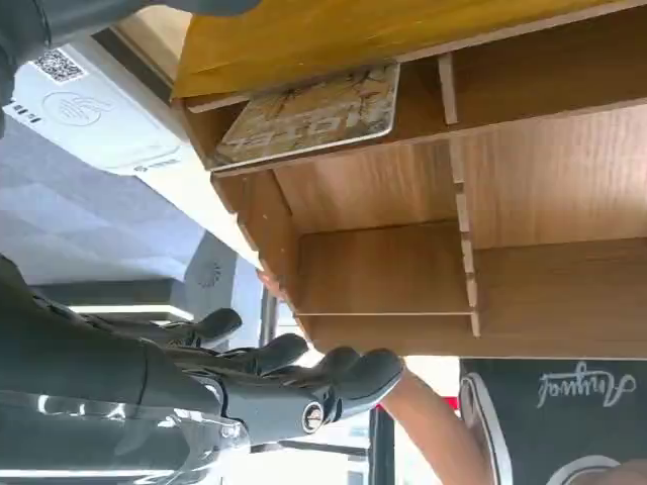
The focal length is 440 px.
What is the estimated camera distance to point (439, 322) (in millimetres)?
244

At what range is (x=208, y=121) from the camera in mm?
177

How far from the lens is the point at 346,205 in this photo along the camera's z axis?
0.246m

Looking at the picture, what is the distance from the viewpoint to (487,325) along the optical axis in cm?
23.6

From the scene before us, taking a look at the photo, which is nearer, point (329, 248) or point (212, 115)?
point (212, 115)

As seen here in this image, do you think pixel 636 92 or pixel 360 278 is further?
pixel 360 278

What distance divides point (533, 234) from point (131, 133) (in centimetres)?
22.9

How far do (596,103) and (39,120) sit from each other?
0.260 m

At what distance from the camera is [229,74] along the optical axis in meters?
0.159

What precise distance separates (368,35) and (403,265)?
12.8 centimetres

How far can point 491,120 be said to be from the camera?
14.7 cm

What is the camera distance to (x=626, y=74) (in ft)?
0.454

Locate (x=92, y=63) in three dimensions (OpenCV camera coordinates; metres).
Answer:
(-0.107, -0.083, 0.194)

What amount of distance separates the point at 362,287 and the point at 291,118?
13.1 cm

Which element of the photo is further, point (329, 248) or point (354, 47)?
point (329, 248)

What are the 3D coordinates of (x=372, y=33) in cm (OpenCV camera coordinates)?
(1.5, -6.6, 14.0)

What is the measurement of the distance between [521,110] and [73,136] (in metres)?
0.235

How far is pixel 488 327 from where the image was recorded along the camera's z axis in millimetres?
235

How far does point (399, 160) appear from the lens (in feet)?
0.713

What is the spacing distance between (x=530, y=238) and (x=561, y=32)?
116 millimetres

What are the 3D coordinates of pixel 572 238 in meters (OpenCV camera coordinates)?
(0.129, -0.002, 0.237)
